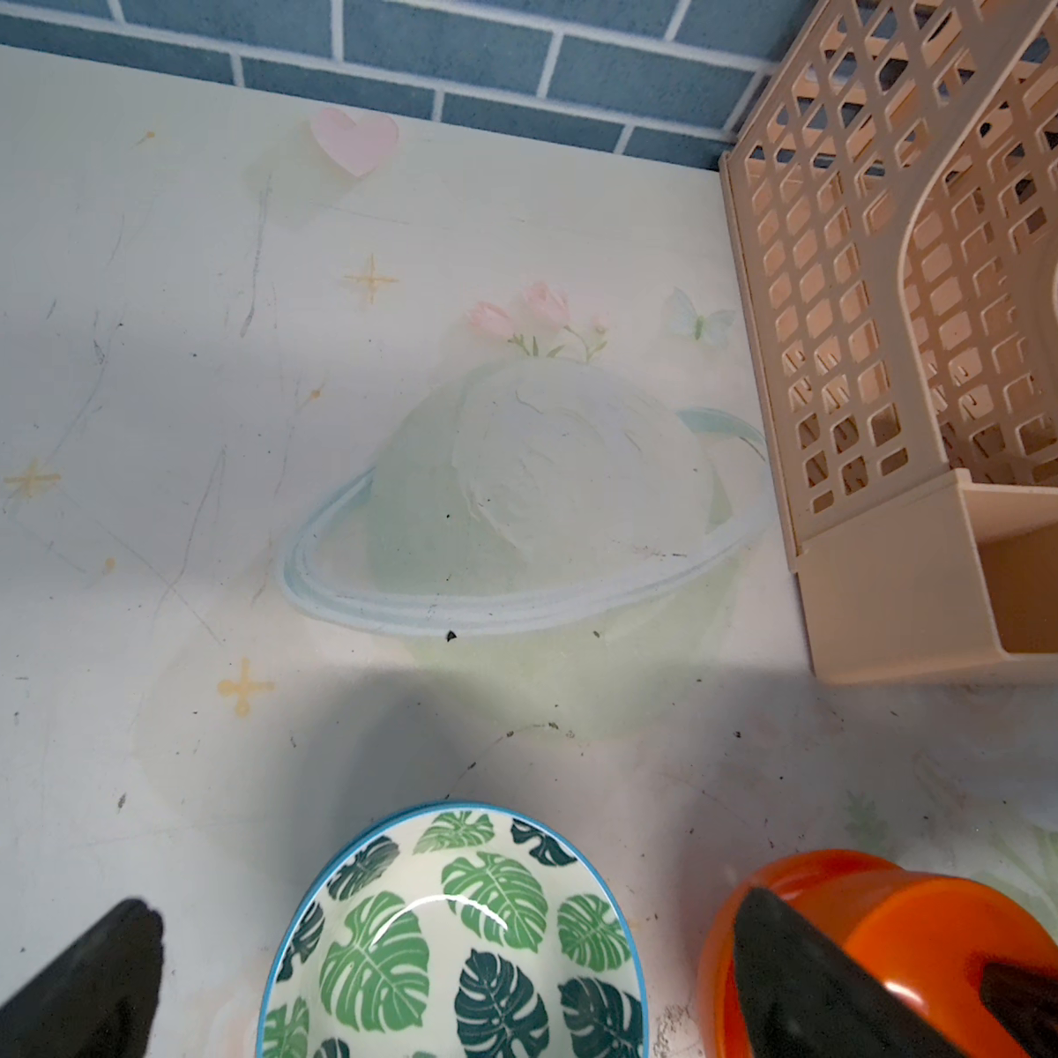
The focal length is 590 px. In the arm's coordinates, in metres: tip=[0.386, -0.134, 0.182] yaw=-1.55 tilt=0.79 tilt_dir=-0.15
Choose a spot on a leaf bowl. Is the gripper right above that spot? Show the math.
Leaf bowl: at (459, 942)
Spot straight below the gripper: (393, 826)
Error right in the picture ~ 0.030 m
Error up in the picture ~ -0.043 m
Picture right, in the arm's axes = (cos(yaw), sin(yaw)) = (cos(-1.55), sin(-1.55)) = (0.021, -1.000)
Picture up, in the arm's axes = (-sin(yaw), cos(yaw)) = (1.000, 0.021)
Move = error right * picture right + error up * picture up = 0.030 * (0.021, -1.000) + (-0.043) * (1.000, 0.021) = (-0.042, -0.031) m
Goal = tip + move = (0.386, -0.134) + (-0.042, -0.031) = (0.344, -0.165) m
Distance to move = sqrt((-0.042)**2 + (-0.031)**2) = 0.052 m
Lined up (within 0.02 m)? 0.052 >= 0.02, so no
